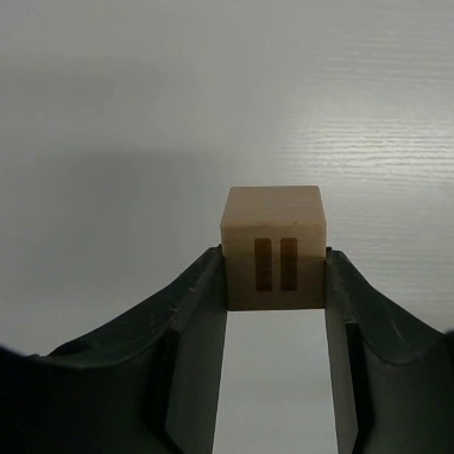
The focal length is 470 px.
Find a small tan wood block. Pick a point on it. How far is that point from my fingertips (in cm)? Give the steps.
Where the fingertips would meet: at (275, 258), depth ≈ 14.9 cm
Small tan wood block: at (275, 235), depth ≈ 13.5 cm
Forward = object depth − fingertip depth = 13.5 − 14.9 = -1.4 cm
Right of the fingertips ≈ 0.0 cm
Down from the fingertips ≈ -0.8 cm
Distance = √(forward² + right² + down²) = √((-1.4)² + 0.0² + (-0.8)²) = 1.6 cm
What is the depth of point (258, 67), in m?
0.291
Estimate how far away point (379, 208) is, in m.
0.313
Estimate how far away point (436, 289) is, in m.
0.327
